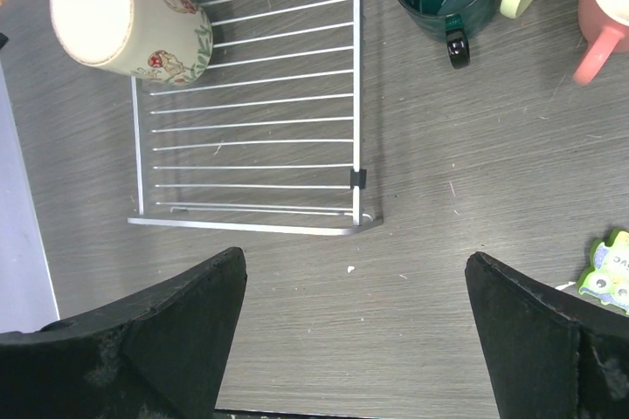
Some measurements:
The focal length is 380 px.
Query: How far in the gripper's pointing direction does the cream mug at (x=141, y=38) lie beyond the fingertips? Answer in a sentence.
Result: Along where the gripper points, the separation between its tips and the cream mug at (x=141, y=38) is 27.5 centimeters.
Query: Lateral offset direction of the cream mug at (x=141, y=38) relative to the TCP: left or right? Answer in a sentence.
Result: The side of the gripper that the cream mug at (x=141, y=38) is on is the left.
